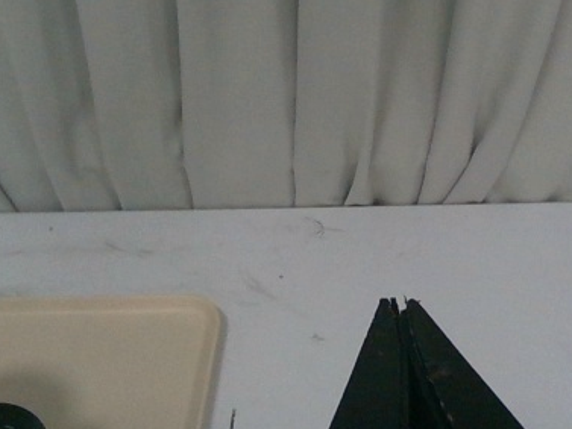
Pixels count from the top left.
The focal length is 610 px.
point [331, 290] range from camera (millimetres) = 506
Euclidean distance point [82, 149] to point [81, 165] (millimetres) = 21
estimated 3D distance, point [331, 290] to point [536, 52] (millimetres) = 257
point [26, 384] depth from viewpoint (millimetres) = 435
